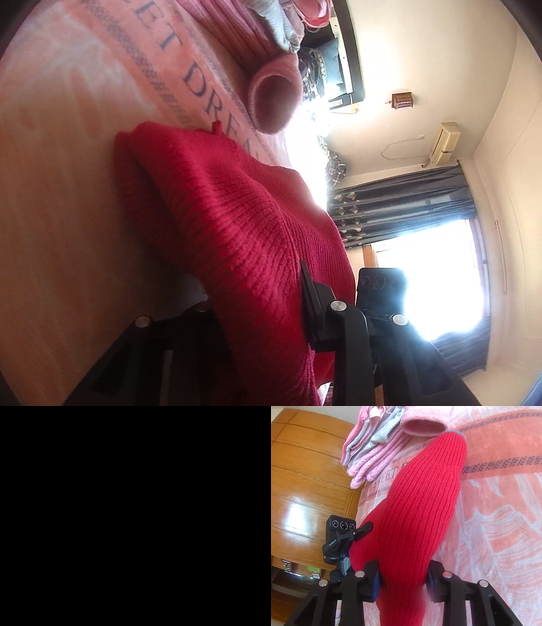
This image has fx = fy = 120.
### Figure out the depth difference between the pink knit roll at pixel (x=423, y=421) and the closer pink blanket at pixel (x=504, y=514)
~11.9 centimeters.

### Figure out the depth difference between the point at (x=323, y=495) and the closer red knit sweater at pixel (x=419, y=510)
~126.6 centimeters.

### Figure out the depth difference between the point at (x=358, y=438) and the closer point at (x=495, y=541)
~26.1 centimeters.

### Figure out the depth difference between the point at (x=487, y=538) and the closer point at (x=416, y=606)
~4.0 centimeters.

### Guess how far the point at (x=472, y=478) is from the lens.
~16.0 centimeters.

